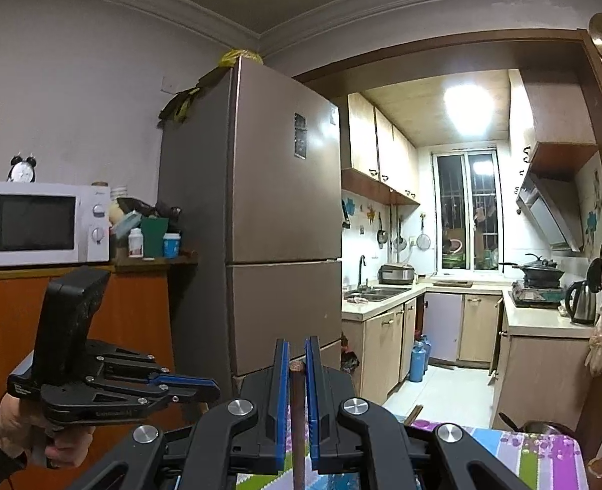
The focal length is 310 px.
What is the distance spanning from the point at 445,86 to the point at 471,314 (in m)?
1.96

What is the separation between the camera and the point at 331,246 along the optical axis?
122.4 centimetres

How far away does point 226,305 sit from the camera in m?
0.89

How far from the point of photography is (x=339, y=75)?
4.837 feet

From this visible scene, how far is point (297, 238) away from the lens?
107.3 centimetres

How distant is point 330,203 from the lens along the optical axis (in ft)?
4.02

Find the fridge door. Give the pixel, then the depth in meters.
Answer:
(316, 135), 1.162 meters

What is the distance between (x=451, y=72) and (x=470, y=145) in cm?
196.1

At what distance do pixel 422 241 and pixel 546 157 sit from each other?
6.651ft

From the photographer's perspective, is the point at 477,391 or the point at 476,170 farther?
the point at 476,170

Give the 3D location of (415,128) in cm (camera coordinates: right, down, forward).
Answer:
(111.9, -115.2, 273.0)

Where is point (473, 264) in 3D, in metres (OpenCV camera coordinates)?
(1.894, 0.185, 3.016)

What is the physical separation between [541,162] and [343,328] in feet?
5.07

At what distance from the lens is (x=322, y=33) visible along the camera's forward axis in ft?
4.82

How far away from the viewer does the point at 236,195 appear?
0.88 m

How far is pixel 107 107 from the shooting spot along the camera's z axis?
3.449ft

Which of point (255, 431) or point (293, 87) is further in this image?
point (293, 87)

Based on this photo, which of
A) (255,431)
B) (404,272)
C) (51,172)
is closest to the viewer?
(255,431)
